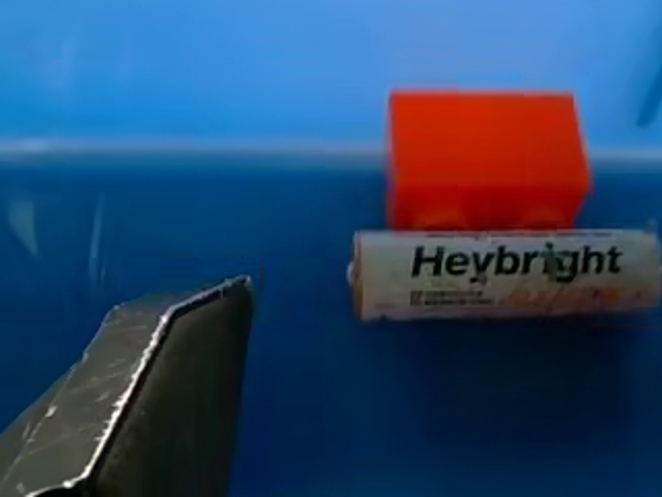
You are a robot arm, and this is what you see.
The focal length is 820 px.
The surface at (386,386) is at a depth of 14 cm.
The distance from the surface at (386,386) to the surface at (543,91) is 6 cm.
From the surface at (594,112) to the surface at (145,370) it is 11 cm.
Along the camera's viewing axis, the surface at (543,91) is 14 cm out.
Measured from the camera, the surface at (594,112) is 15 cm away.
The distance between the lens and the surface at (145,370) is 7 cm.
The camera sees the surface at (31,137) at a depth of 16 cm.
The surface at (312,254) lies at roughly 15 cm from the camera.
